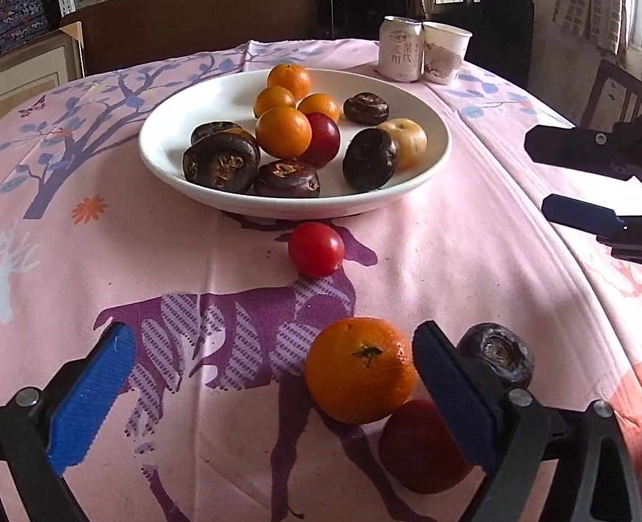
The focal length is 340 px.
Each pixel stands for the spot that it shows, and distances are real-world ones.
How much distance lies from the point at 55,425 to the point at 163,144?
241 mm

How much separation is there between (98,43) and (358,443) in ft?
4.134

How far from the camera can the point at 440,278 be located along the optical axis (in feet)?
0.638

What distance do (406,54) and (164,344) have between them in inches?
17.53

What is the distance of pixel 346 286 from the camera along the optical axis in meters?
0.188

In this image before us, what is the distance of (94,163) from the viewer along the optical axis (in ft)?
0.849

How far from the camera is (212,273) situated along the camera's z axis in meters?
0.188

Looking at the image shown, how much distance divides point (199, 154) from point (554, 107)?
1.605 metres

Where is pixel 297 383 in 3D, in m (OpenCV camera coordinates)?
(-0.009, 0.055, 0.149)

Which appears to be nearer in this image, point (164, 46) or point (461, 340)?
point (461, 340)

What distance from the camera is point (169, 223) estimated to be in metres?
0.212

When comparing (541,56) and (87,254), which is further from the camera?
(541,56)

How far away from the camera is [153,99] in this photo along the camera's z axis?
36.9 cm

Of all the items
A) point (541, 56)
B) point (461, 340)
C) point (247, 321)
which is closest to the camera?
point (461, 340)

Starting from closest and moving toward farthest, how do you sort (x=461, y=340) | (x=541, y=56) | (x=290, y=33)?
(x=461, y=340) < (x=290, y=33) < (x=541, y=56)

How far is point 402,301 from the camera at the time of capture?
0.183 metres

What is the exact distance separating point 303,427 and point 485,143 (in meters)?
0.312

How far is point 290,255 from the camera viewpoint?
7.25 inches

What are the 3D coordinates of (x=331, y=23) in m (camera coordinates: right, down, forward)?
(0.066, -0.823, 0.995)

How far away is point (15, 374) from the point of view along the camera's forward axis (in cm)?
12.5

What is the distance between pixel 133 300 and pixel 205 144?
0.101 meters

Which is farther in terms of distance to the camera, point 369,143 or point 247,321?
point 369,143

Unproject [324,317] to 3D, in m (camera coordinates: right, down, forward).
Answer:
(0.002, 0.029, 0.174)
